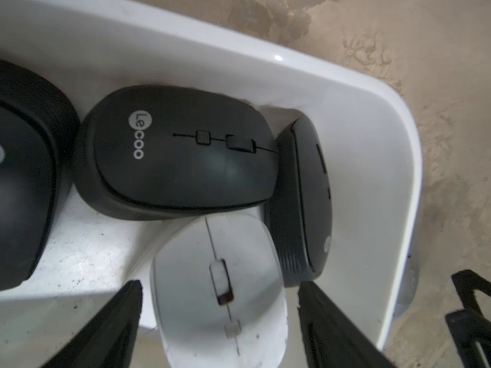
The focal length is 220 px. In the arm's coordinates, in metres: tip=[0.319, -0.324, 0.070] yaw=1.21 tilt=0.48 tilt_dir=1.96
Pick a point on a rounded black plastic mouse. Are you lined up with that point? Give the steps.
Rounded black plastic mouse: at (1, 121)
Going straight down, the gripper lands at: (223, 291)
Gap right in the image ≈ -0.074 m
Gap up in the image ≈ 0.068 m
Image right, in the arm's axes = (cos(yaw), sin(yaw)) = (cos(1.21), sin(1.21)) = (0.353, 0.936)
Image up, in the arm's axes = (-sin(yaw), cos(yaw)) = (-0.936, 0.353)
Move = gap right × image right + gap up × image up = -0.074 × (0.353, 0.936) + 0.068 × (-0.936, 0.353) = (-0.090, -0.045) m
New position = tip + move = (0.319, -0.324) + (-0.090, -0.045) = (0.229, -0.369) m
Length of the move = √((-0.090)² + (-0.045)²) = 0.101 m
Lined up (within 0.02 m)? 0.101 ≥ 0.02, so no
